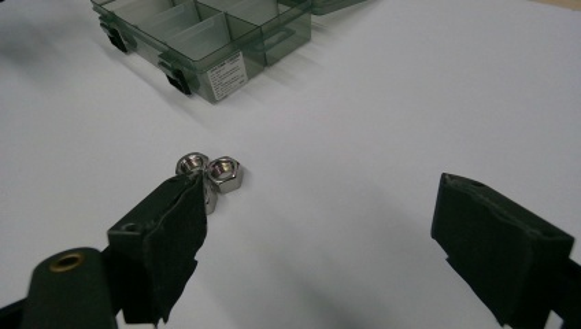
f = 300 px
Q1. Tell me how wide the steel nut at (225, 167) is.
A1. 2.2 cm

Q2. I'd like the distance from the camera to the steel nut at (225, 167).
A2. 19.9 cm

